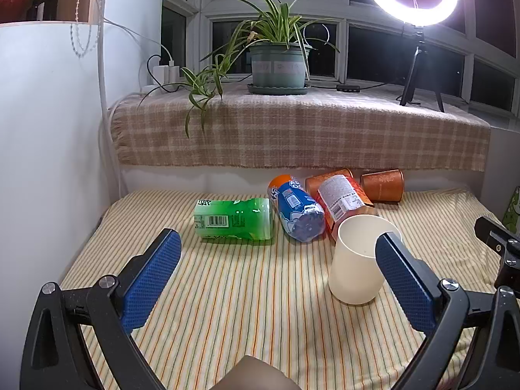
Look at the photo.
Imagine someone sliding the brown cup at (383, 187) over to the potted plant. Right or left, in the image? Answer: Left.
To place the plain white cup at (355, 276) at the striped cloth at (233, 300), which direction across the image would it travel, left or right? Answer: Left.
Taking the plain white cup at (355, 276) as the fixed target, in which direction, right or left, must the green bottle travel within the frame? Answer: Right.
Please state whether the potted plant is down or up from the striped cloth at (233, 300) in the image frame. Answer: Up.
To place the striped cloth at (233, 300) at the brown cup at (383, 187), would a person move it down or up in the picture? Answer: Up.
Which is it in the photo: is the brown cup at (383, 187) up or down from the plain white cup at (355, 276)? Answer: Up.
